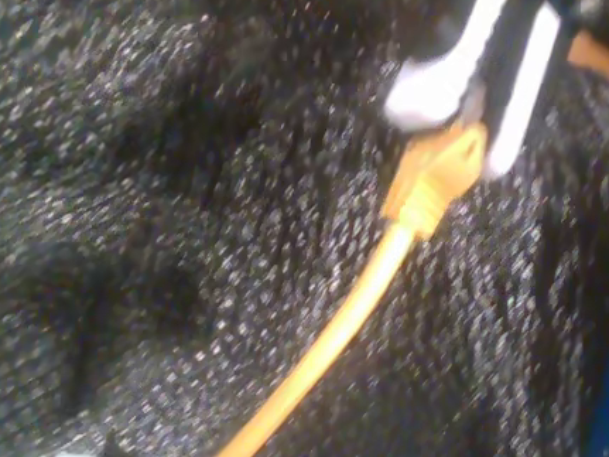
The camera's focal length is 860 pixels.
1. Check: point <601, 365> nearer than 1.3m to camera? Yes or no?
Yes
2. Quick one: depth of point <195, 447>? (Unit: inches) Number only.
17.8
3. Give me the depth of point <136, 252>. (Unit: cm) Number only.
45.6
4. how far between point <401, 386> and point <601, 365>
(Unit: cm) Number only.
13.8
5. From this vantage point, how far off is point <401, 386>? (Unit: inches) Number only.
19.3
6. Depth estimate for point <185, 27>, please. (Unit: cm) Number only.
47.5
